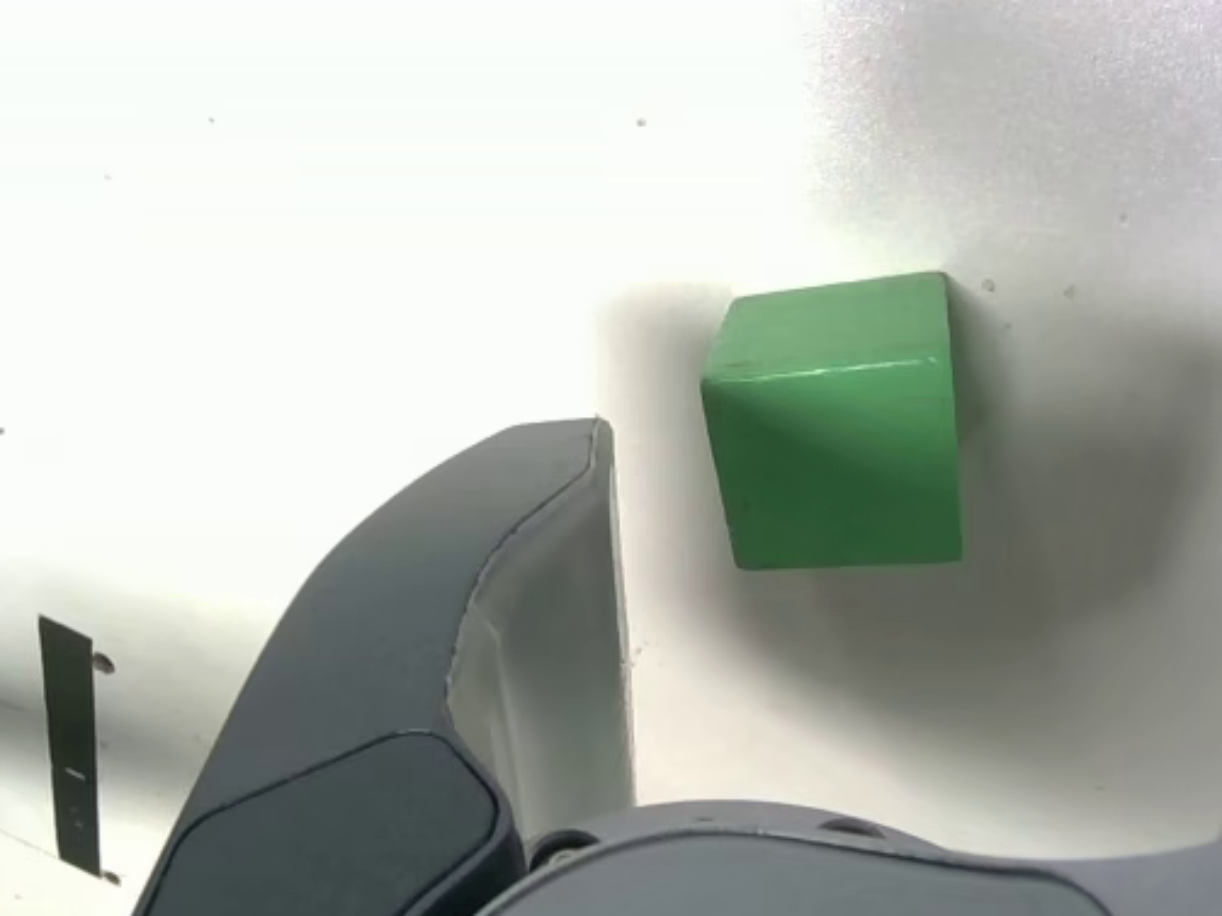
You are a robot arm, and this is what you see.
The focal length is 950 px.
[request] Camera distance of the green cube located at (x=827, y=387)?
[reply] About 15.4cm from the camera.
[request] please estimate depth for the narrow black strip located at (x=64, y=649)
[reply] Close to 31.6cm.
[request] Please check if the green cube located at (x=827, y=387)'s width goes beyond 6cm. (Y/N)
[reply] N.
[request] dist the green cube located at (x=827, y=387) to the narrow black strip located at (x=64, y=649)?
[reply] Best guess: 27.9cm.
